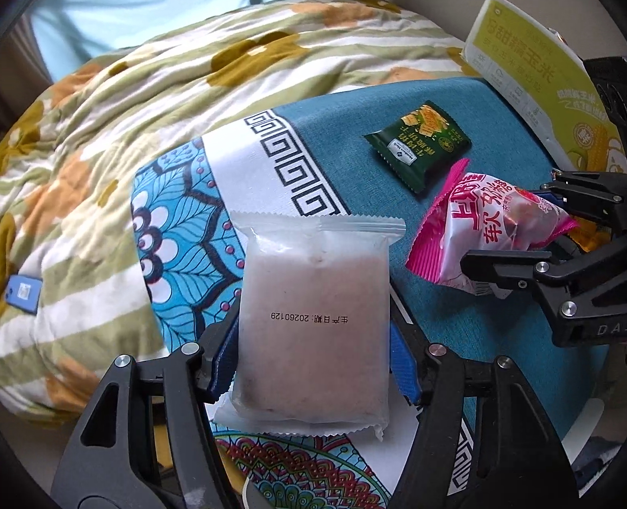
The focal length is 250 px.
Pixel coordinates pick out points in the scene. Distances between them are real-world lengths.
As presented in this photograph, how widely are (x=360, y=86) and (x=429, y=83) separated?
269 millimetres

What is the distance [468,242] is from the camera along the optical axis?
0.098 metres

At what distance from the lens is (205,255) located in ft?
0.439

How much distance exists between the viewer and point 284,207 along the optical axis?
14.4cm

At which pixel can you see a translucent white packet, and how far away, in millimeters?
[315, 282], 96 millimeters

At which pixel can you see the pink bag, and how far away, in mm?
[475,230], 96 mm

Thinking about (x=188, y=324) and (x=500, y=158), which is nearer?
(x=188, y=324)

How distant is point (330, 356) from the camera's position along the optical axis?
90mm

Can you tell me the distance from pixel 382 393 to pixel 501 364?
50 millimetres

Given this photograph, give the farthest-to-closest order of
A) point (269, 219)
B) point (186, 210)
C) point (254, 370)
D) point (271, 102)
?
point (271, 102)
point (186, 210)
point (269, 219)
point (254, 370)

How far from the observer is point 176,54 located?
44.5 centimetres

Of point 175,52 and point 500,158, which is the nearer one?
point 500,158

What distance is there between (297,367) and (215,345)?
0.104 feet

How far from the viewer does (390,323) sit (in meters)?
0.098

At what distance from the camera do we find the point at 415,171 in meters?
0.151

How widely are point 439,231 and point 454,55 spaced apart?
3.050 feet

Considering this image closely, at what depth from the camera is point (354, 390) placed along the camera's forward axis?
0.287ft

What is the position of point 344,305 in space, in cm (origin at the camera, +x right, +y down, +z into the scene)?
(1.2, 2.0, 9.5)

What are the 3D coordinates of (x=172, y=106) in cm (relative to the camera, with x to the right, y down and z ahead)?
(-32.1, -32.8, 41.3)
